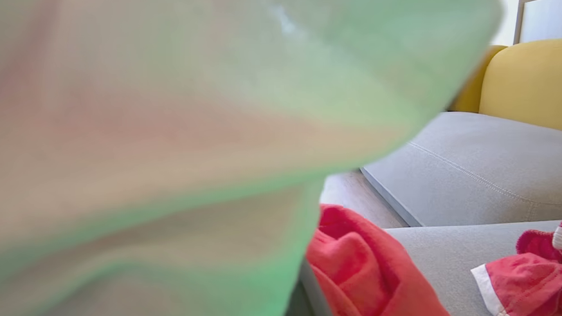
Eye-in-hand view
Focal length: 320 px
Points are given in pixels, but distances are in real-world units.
dist the spot at pixel (382, 199) to the spot at pixel (551, 297): 1.289 metres
the spot at pixel (551, 297) depth (from camera): 0.296 metres
the spot at pixel (465, 242) depth from viewpoint: 0.488 metres
deeper object, the spot at pixel (382, 199) vs the spot at pixel (514, 154): the spot at pixel (382, 199)
